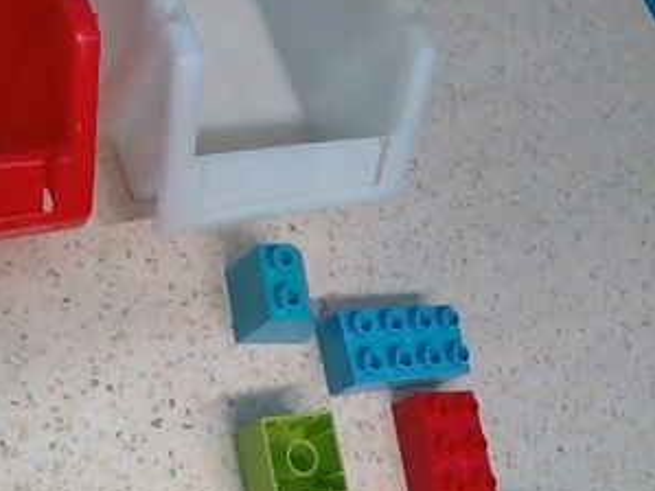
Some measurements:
the longer blue brick near (395, 347) width estimate = 3.4 centimeters
pixel of the red brick = (452, 470)
small blue brick (x, y) = (270, 292)
pixel of the lime green square brick = (299, 459)
